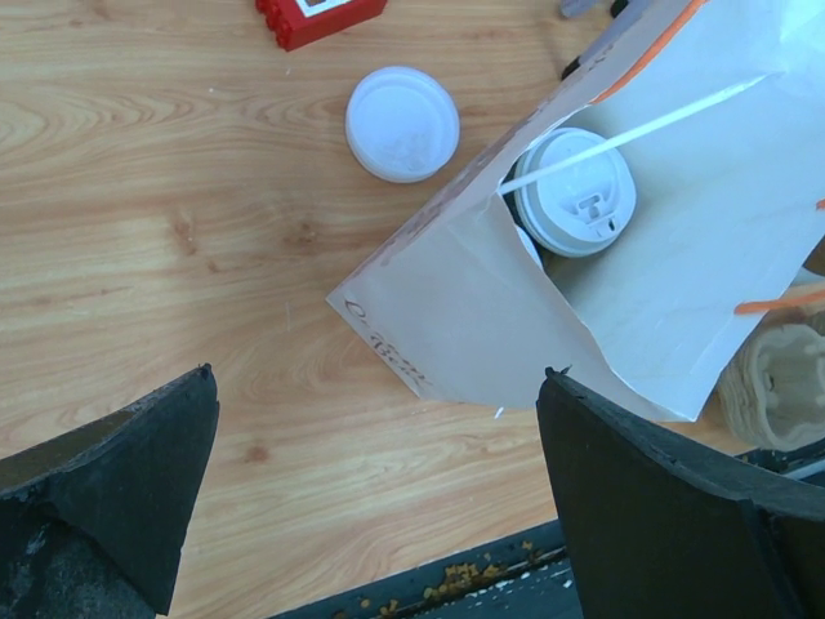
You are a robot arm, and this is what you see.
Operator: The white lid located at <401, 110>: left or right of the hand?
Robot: right
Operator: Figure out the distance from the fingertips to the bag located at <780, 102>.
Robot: 28.9 cm
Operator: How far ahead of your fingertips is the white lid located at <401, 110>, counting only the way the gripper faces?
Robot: 33.2 cm
